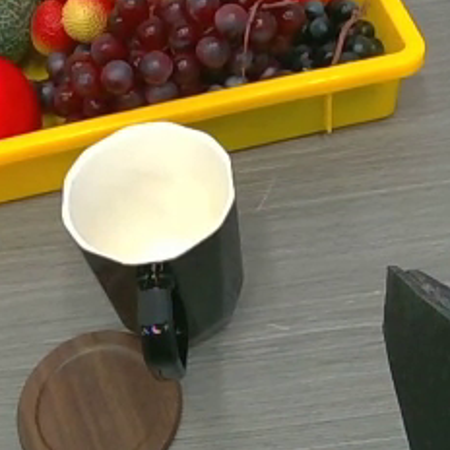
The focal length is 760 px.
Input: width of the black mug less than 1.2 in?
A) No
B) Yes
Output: A
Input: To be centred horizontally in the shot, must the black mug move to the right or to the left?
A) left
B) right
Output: B
